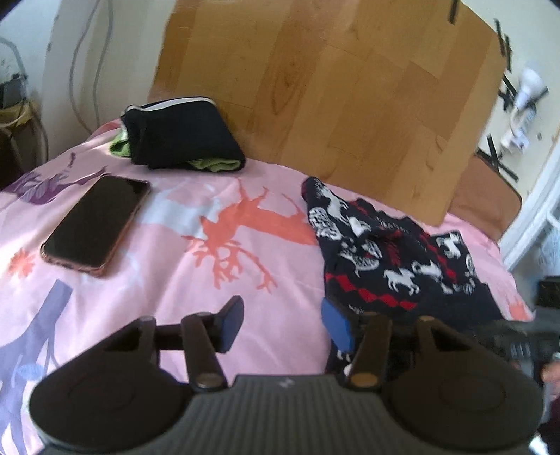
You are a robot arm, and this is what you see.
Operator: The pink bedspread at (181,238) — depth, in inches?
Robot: roughly 10.4 in
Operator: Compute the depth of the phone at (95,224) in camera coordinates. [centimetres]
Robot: roughly 22.2 cm
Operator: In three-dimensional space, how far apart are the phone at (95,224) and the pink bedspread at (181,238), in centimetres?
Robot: roughly 9.7 cm
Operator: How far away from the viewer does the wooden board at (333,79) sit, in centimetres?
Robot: roughly 46.8 cm
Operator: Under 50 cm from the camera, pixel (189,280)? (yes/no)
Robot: yes
